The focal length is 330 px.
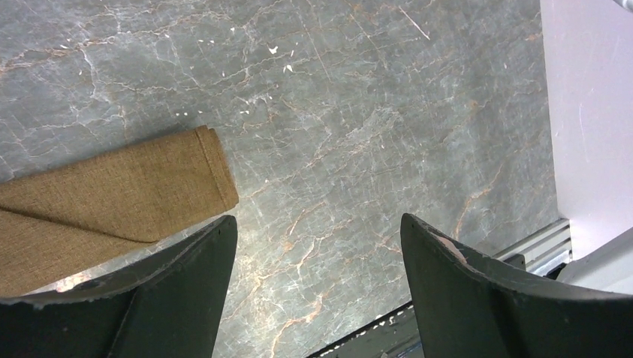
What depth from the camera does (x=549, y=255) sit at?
2.176 ft

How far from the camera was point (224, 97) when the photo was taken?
328 mm

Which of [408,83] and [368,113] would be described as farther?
[408,83]

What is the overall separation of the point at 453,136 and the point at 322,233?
10.83 inches

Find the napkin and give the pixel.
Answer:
(111, 194)

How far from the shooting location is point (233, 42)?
331mm

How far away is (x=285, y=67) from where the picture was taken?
1.184ft

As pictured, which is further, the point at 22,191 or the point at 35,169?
the point at 35,169

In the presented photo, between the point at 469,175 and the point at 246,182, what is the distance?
1.227 feet

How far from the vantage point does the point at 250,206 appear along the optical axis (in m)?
0.342

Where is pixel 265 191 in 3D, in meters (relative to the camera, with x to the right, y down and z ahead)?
(-0.055, 0.014, 0.350)

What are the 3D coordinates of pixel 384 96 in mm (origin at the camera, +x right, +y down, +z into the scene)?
(92, -111, 434)

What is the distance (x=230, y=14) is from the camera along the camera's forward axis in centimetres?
32.9

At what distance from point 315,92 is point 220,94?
111 mm

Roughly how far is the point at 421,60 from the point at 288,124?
23.9 centimetres

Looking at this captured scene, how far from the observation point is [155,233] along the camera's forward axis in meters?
0.280

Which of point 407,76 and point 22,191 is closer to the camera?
point 22,191

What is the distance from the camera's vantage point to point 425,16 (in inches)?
18.56
